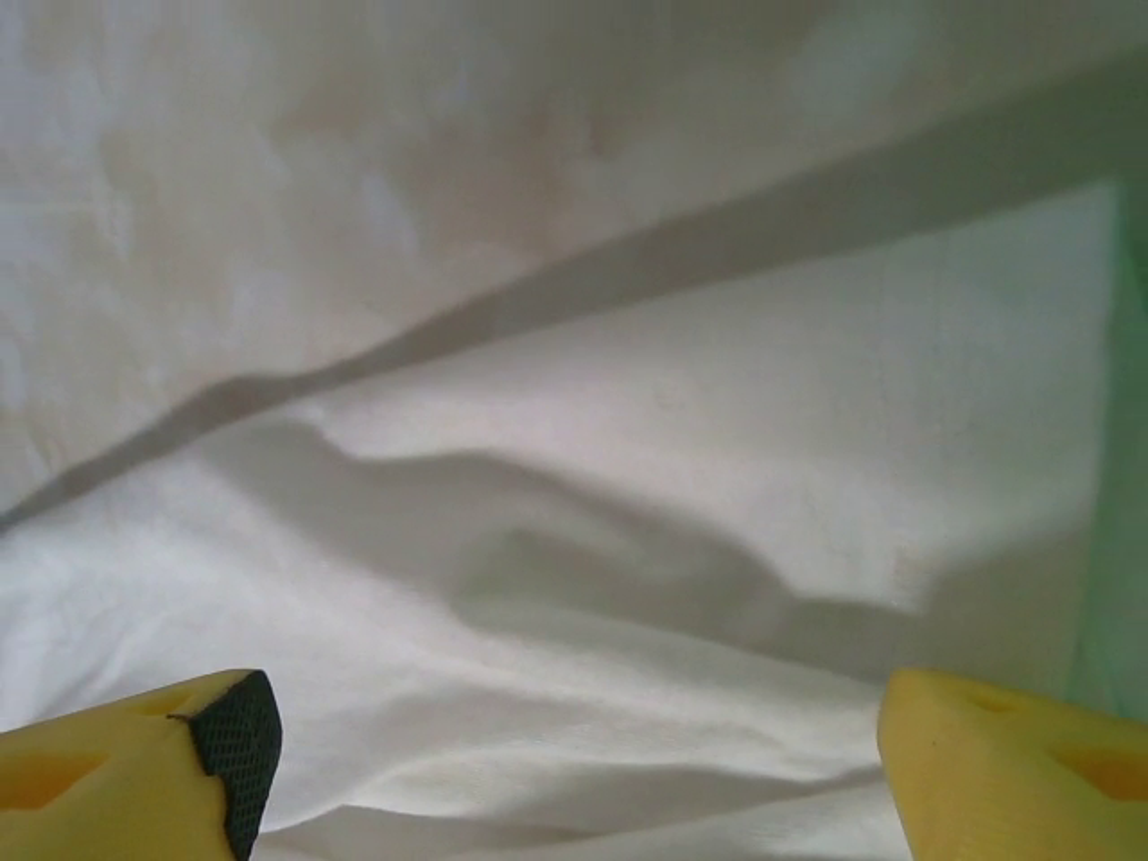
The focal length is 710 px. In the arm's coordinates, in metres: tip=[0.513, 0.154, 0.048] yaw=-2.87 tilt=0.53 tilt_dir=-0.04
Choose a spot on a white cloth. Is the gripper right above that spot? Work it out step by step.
White cloth: pixel (580, 587)
Spot straight below the gripper: (670, 596)
Offset right in the picture ≈ -0.017 m
Offset up in the picture ≈ -0.002 m
Picture right, in the arm's axes = (cos(yaw), sin(yaw)) = (cos(-2.87), sin(-2.87)) = (-0.963, -0.268)
Picture up, in the arm's axes = (-sin(yaw), cos(yaw)) = (0.268, -0.963)
Move = offset right × picture right + offset up × picture up = -0.017 × (-0.963, -0.268) + (-0.002) × (0.268, -0.963) = (0.016, 0.006) m
New position = tip + move = (0.513, 0.154) + (0.016, 0.006) = (0.529, 0.160) m
Distance to move = √(0.016² + 0.006²) = 0.017 m
Lined up (within 0.02 m)? 0.017 < 0.02, so yes
